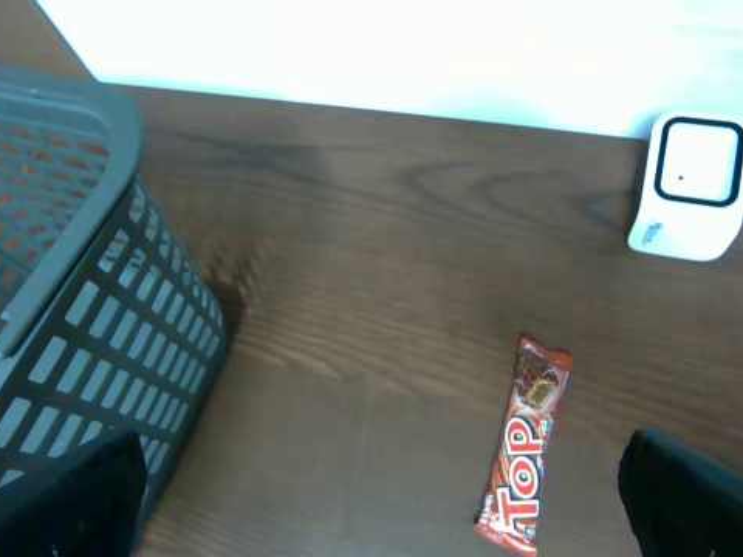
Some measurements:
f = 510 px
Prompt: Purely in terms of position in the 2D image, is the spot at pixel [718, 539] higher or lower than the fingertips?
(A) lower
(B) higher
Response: A

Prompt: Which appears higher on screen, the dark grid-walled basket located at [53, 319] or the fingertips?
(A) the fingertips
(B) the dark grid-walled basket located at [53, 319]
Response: B

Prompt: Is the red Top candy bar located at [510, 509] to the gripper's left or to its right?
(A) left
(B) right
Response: B

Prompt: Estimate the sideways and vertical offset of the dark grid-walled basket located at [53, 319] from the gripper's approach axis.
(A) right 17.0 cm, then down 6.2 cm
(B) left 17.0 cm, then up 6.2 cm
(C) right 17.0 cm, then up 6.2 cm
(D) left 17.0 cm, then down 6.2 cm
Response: D

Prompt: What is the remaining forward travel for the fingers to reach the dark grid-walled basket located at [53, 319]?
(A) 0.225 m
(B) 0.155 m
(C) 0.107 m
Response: B

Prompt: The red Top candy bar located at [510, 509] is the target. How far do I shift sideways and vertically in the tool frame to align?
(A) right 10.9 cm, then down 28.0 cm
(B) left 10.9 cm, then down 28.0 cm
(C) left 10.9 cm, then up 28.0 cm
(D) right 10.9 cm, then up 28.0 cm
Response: A

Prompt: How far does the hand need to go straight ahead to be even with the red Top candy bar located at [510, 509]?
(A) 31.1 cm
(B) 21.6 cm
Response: B

